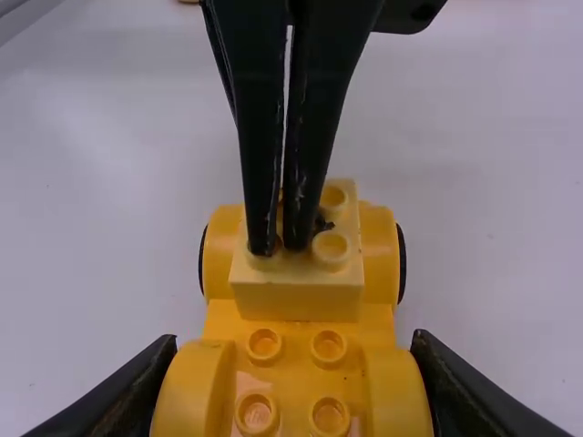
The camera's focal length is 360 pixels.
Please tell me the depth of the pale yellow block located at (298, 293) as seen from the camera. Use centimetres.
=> Approximately 8.6 centimetres
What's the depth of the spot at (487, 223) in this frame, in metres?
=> Approximately 0.143 metres
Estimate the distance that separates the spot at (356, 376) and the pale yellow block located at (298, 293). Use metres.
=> Approximately 0.024 metres
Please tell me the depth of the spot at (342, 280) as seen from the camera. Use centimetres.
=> Approximately 8.3 centimetres
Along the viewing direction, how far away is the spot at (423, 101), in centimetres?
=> Approximately 20.8 centimetres
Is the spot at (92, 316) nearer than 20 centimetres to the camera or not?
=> Yes
